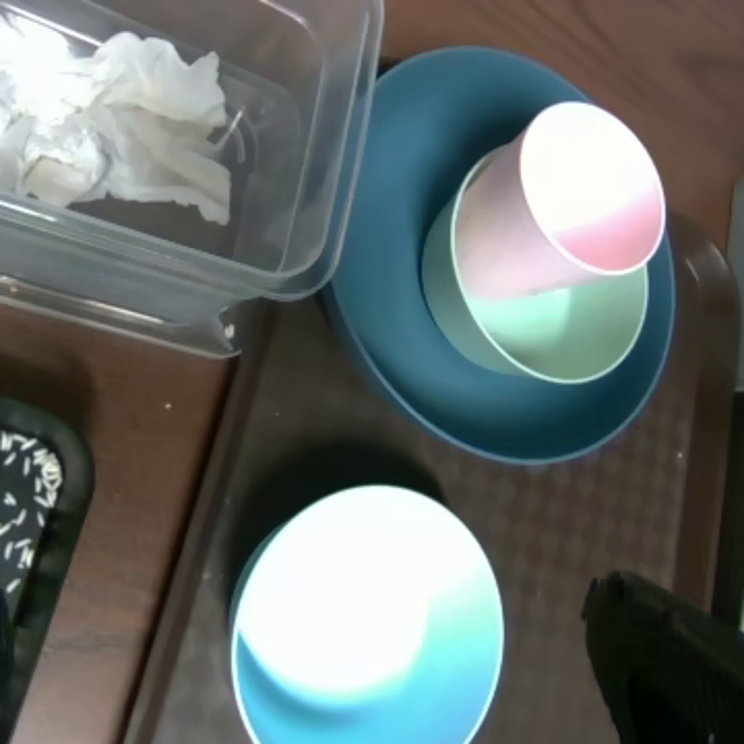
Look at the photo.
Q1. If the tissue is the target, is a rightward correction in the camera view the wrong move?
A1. yes

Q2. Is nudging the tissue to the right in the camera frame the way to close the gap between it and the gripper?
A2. yes

